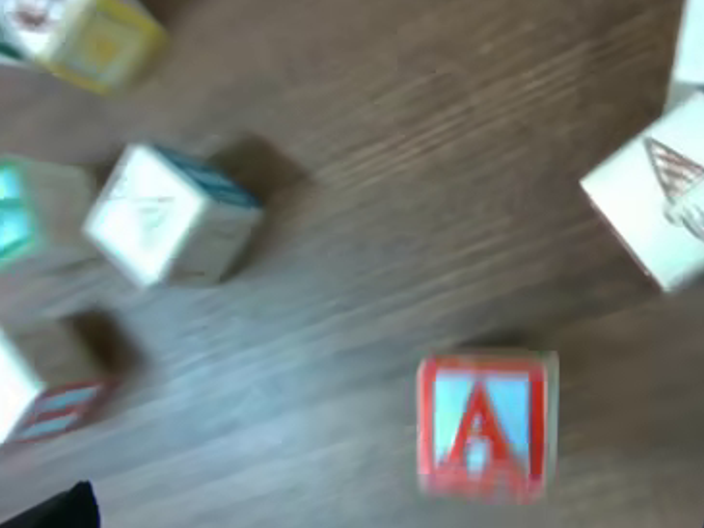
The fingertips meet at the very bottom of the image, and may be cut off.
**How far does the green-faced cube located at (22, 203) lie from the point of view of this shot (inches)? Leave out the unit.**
7.4

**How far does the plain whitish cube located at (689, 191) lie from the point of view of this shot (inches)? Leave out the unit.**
5.0

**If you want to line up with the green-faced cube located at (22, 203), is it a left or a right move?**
left

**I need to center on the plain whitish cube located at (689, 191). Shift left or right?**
right

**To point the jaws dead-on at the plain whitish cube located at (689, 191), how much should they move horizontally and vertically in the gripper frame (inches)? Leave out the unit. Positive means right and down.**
2.3, -1.5

